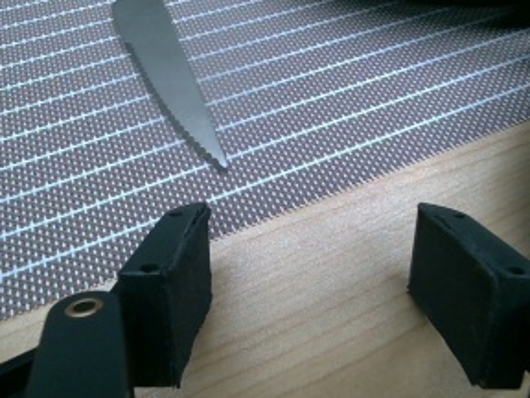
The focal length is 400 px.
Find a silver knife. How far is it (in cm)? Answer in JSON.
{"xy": [140, 13], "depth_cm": 16.5}
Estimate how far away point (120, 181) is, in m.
0.12
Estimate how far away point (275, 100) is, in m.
0.14
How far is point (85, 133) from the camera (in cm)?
13.4
